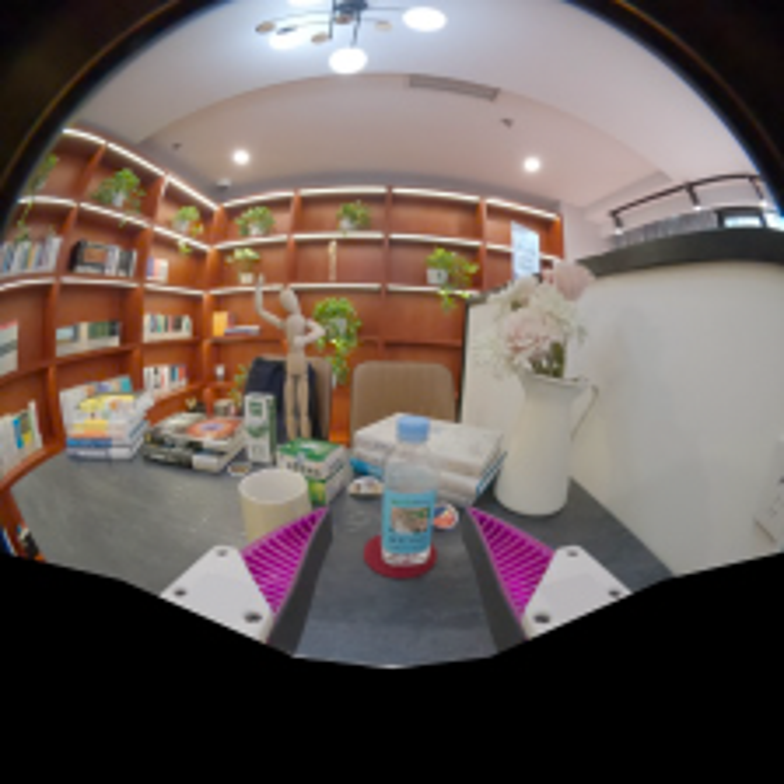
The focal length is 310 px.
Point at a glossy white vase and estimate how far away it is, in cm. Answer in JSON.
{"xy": [533, 481], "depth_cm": 39.5}
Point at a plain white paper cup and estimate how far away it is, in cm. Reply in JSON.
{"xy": [274, 509], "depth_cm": 28.0}
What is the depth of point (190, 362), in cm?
231.7
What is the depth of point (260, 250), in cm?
229.8
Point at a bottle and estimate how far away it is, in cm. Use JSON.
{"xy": [411, 519], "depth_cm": 25.9}
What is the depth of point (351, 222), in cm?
214.0
